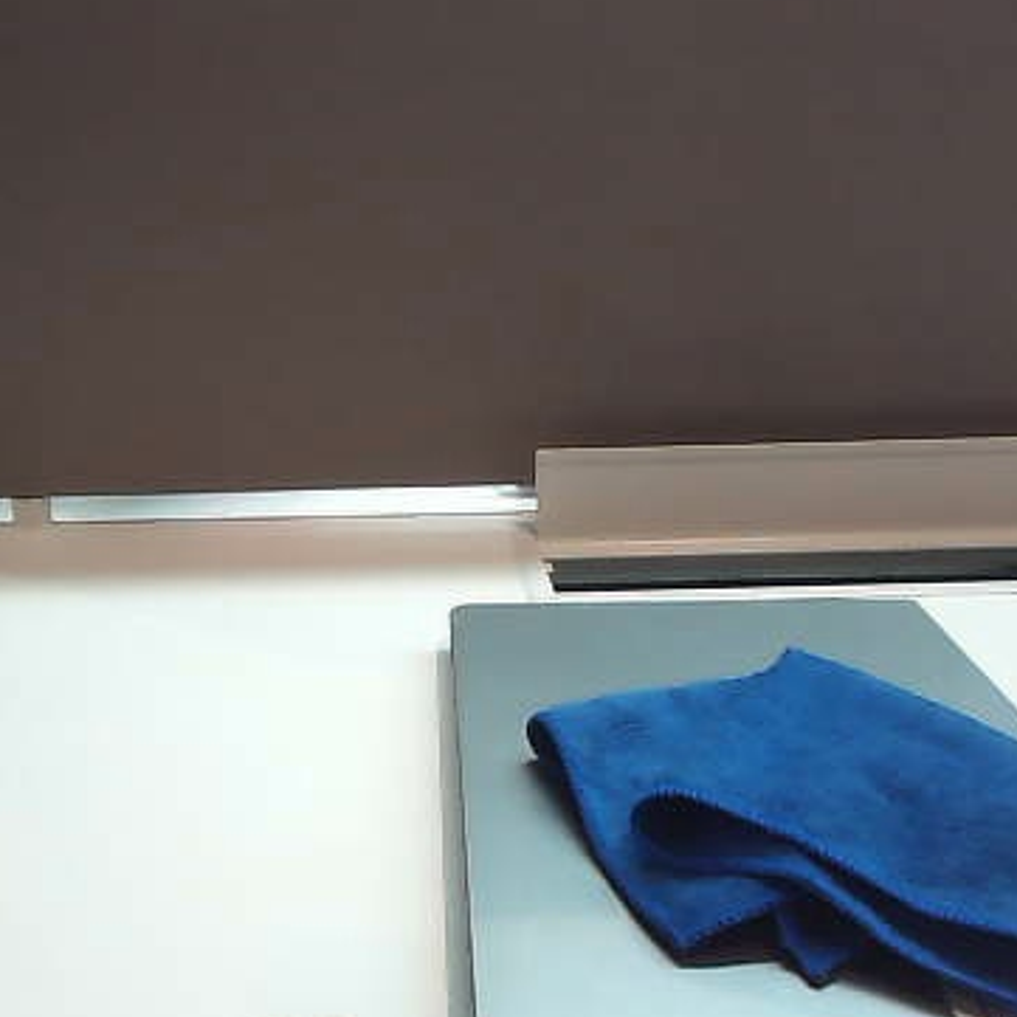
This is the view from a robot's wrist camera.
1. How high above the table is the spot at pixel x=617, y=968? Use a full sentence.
Measured up from the table, the spot at pixel x=617, y=968 is at 2.1 centimeters.
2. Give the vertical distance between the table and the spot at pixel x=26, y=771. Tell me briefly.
The spot at pixel x=26, y=771 is 0.0 centimeters above the table.
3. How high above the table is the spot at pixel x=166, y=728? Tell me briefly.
The spot at pixel x=166, y=728 is 0.0 centimeters above the table.
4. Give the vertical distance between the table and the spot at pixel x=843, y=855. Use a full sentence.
Measured up from the table, the spot at pixel x=843, y=855 is at 4.7 centimeters.
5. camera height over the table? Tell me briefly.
The lens's height over the table is 26.3 centimeters.
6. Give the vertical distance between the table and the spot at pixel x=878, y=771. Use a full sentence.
Relative to the table, the height of the spot at pixel x=878, y=771 is 5.1 centimeters.
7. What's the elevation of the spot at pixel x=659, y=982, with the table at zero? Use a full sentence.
Relative to the table, the height of the spot at pixel x=659, y=982 is 2.1 centimeters.
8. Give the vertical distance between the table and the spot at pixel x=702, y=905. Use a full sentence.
Relative to the table, the height of the spot at pixel x=702, y=905 is 3.2 centimeters.
